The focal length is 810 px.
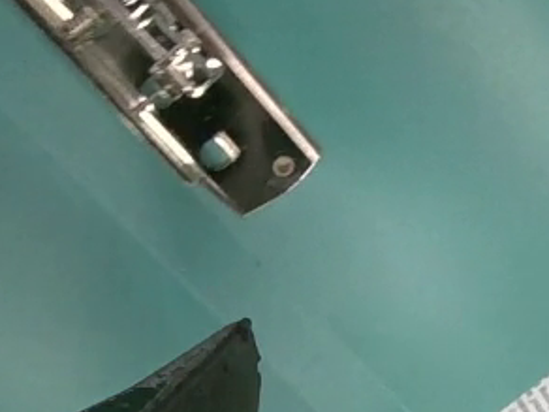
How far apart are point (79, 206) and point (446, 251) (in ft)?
0.349

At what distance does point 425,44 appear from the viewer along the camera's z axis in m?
0.234

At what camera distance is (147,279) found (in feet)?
0.801

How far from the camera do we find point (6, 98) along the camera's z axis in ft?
0.754

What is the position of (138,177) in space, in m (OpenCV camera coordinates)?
(-0.036, -0.007, 0.237)

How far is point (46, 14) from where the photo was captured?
219 millimetres

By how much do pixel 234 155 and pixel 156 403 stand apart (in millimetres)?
134

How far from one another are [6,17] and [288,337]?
0.115 m

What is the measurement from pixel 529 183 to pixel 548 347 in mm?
58

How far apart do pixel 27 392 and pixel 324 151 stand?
109 millimetres

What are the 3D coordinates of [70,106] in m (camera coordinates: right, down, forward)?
(-0.052, -0.026, 0.232)

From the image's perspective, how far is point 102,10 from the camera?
21.7 cm

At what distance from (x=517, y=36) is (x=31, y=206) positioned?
0.476ft

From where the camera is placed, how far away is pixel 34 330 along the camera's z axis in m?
0.245

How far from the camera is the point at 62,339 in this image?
24.6cm

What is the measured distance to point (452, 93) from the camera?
23.8 centimetres

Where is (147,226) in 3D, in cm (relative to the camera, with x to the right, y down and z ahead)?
(-3.4, 0.6, 24.1)

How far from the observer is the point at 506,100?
0.786 feet
